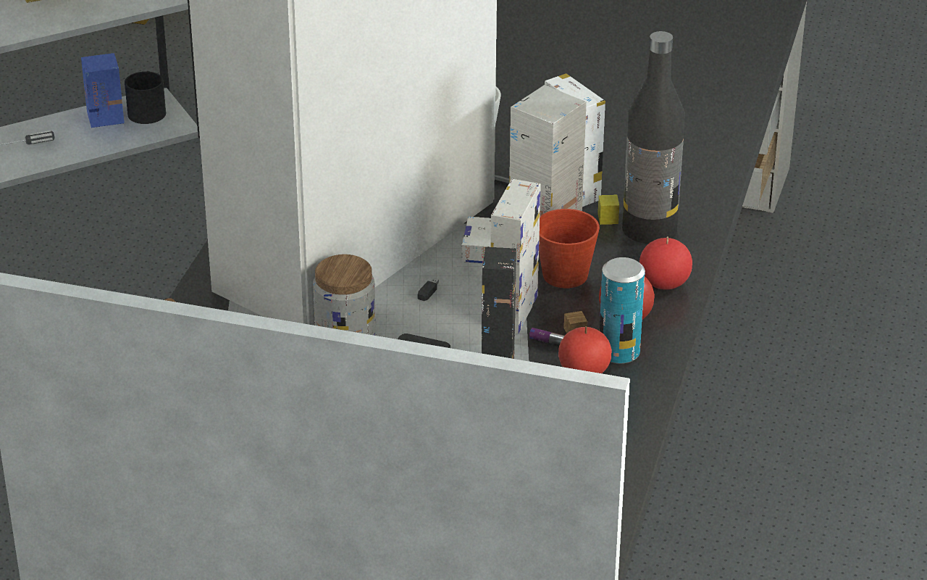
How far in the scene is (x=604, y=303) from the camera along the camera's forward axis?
2.77m

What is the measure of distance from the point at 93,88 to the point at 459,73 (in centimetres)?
185.8

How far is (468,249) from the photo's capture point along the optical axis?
298.4 centimetres

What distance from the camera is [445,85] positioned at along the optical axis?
114.52 inches

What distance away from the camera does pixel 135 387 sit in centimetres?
239.2

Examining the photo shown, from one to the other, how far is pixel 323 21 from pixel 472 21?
321 millimetres

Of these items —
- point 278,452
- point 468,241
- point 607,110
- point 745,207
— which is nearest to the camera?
point 278,452

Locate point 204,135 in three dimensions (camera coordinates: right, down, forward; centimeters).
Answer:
(-32.7, -19.4, 279.3)

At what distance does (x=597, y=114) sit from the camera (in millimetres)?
3034

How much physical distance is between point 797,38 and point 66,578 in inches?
86.39

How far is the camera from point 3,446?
2498 mm

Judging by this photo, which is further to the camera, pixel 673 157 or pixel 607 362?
pixel 673 157

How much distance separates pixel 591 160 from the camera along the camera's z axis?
307.2cm

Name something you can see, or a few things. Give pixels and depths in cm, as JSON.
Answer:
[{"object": "box", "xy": [550, 146], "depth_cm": 294.4}, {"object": "battery", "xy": [545, 336], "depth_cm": 284.2}]

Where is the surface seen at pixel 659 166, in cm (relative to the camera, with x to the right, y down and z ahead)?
(26.2, -16.5, 296.3)

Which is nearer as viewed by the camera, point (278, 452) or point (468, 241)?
point (278, 452)

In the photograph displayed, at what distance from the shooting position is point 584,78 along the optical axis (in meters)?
3.40

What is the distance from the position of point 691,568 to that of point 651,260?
2.755 ft
